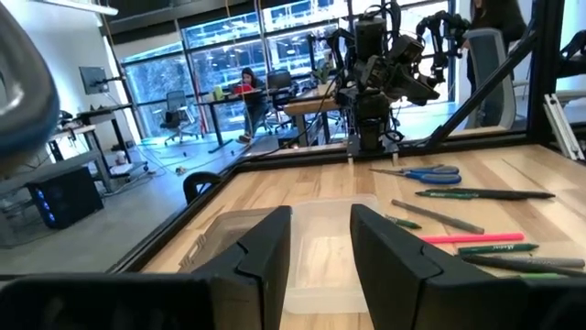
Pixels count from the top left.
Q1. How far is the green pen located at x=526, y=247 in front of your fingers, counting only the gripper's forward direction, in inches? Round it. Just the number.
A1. 8

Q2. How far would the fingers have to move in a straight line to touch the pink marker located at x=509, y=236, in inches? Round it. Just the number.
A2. 15

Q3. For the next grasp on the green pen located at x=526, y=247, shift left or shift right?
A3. right

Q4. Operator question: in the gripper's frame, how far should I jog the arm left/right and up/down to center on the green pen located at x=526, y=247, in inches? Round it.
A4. right: 10; down: 6

